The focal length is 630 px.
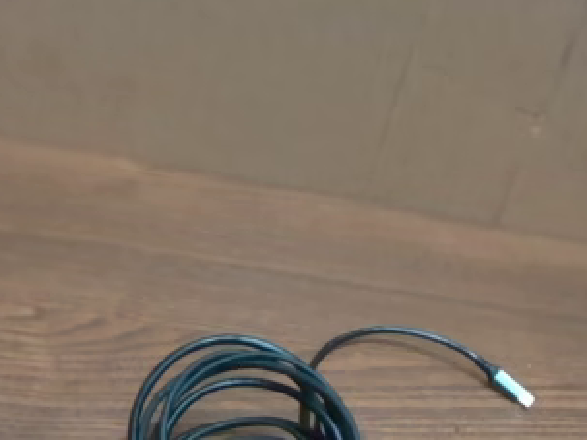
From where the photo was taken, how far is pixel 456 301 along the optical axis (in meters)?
0.495

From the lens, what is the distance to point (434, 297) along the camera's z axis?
49.4 centimetres

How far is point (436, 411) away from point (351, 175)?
295 millimetres

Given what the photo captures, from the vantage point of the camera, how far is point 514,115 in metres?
0.606

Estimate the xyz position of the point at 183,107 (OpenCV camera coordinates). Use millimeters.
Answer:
(-99, -100, 575)

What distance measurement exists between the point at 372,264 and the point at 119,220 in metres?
0.206

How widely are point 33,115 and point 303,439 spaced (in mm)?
403

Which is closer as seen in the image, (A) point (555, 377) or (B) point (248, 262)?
(A) point (555, 377)

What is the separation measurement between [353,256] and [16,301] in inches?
10.34

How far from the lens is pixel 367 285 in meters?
0.487

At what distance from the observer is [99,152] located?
0.585 meters

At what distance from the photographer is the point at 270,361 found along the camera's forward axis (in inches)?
12.12

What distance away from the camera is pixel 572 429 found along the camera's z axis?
38.4cm

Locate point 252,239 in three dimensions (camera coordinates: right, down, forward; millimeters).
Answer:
(-33, 16, 514)

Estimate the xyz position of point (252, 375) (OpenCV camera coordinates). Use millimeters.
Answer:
(-24, 91, 362)

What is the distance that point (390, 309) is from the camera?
1.523 feet

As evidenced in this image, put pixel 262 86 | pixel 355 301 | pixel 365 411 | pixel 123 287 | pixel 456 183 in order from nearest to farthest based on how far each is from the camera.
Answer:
pixel 365 411 < pixel 123 287 < pixel 355 301 < pixel 262 86 < pixel 456 183

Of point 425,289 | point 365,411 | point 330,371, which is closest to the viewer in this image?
point 365,411

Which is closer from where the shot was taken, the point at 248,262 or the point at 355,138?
the point at 248,262

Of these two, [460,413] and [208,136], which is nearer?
[460,413]

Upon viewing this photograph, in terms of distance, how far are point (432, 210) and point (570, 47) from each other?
0.636ft

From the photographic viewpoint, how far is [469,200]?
0.643m

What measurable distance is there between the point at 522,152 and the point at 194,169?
1.049 feet
